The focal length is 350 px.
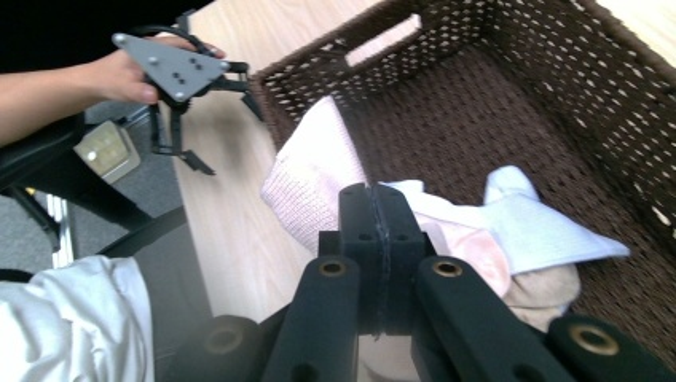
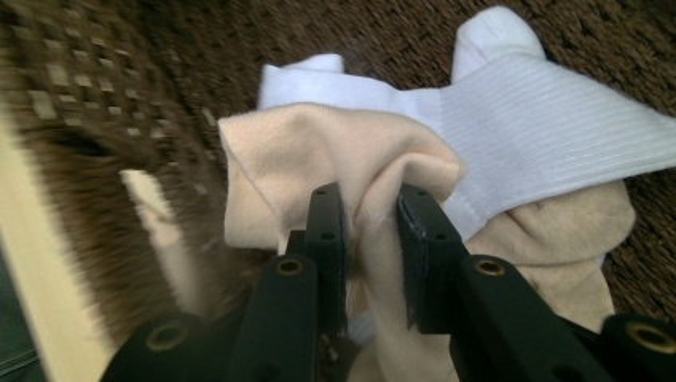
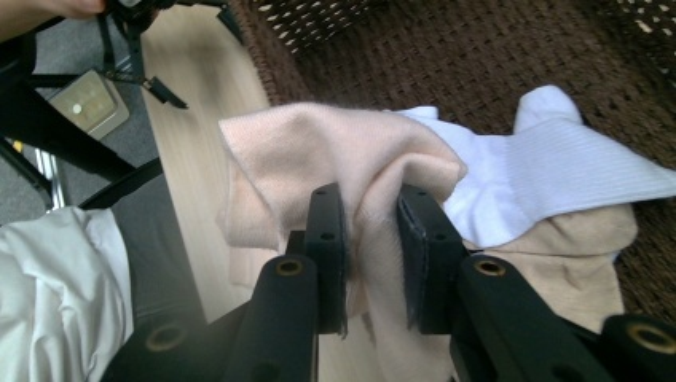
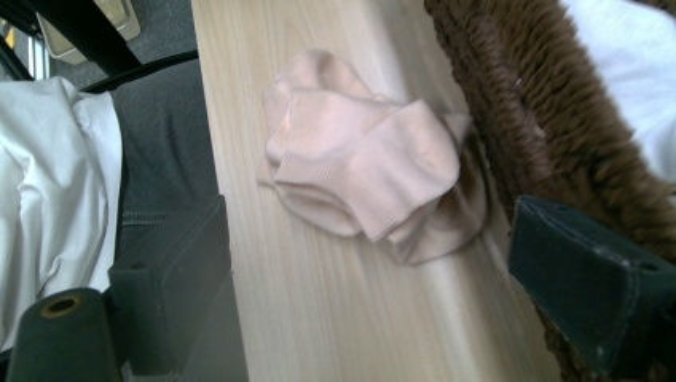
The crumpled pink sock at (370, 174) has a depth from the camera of 6.7 in.
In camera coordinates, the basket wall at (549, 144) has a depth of 4.2 in.
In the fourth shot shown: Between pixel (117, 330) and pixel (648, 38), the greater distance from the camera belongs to pixel (648, 38).
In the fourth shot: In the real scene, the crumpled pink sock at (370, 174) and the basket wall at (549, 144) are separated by 3.2 in, point to point.
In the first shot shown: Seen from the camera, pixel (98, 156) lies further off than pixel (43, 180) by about 33.4 in.
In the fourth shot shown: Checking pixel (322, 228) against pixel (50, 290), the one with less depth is pixel (322, 228).
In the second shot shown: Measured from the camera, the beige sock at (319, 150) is 4.8 in away.
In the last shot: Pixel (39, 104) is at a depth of 12.2 in.
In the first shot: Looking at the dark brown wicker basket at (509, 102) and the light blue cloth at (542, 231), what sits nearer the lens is the light blue cloth.
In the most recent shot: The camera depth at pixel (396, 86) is 8.6 in.
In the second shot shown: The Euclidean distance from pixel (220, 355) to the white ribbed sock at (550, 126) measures 6.0 in.
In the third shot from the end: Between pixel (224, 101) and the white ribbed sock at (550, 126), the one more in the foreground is the white ribbed sock at (550, 126).
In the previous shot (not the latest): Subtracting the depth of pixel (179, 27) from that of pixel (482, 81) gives -4.8 in.
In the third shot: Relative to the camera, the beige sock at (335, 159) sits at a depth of 4.5 in.
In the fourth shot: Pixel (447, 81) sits 8.4 in from the camera.
